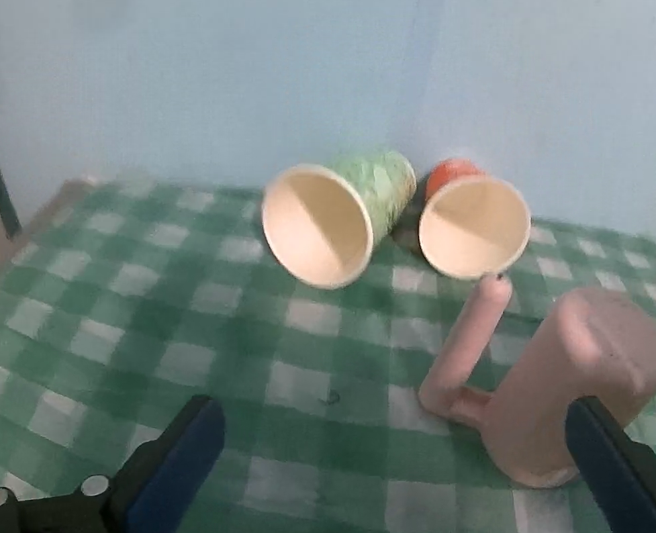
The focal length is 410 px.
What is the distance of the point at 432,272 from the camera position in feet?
1.07

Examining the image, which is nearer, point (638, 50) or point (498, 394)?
point (498, 394)

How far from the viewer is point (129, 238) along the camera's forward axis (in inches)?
12.78

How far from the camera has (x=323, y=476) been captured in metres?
0.19

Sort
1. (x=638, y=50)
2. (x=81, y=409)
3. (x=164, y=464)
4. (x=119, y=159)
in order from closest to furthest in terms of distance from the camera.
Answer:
1. (x=164, y=464)
2. (x=81, y=409)
3. (x=638, y=50)
4. (x=119, y=159)

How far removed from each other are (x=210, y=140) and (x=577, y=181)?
0.39 m

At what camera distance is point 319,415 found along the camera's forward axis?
0.22 metres

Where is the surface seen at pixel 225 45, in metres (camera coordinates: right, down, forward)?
(-0.097, -0.195, 0.324)

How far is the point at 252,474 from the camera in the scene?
18.7 cm

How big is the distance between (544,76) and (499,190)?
0.469 feet

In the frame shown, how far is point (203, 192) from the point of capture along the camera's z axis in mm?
392

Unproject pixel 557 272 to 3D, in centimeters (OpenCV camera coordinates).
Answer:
(21.4, 0.5, 34.5)

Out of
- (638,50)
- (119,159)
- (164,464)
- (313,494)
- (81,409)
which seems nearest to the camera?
(164,464)

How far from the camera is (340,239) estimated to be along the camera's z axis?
33.6cm

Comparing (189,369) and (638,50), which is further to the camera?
(638,50)

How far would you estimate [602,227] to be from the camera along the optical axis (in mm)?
417

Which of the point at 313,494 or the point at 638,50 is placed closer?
the point at 313,494

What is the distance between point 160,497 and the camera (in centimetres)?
7.0

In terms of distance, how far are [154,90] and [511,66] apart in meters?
0.34

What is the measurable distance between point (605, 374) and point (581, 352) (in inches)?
0.55

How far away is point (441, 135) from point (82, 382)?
14.10 inches

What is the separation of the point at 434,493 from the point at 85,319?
0.25 m

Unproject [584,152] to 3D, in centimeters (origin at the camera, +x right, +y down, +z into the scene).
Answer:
(26.5, -12.4, 36.2)
